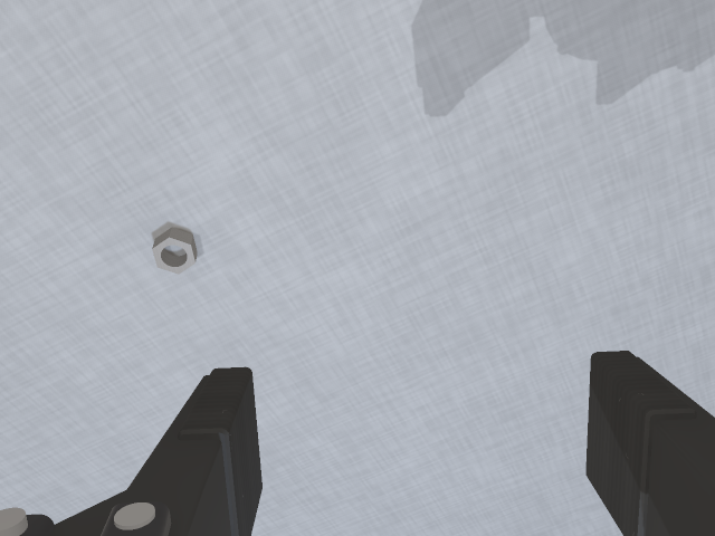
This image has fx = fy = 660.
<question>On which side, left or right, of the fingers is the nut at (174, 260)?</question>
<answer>Left.</answer>
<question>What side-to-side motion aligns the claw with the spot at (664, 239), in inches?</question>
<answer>Right: 6.3 inches.</answer>
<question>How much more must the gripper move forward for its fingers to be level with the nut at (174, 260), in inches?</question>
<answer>About 8.5 inches.</answer>
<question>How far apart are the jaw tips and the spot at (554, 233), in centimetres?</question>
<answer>About 25.7 centimetres.</answer>
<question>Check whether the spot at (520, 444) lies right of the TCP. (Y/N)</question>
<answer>Y.</answer>
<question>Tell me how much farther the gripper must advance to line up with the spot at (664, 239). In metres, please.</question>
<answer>About 0.247 metres.</answer>
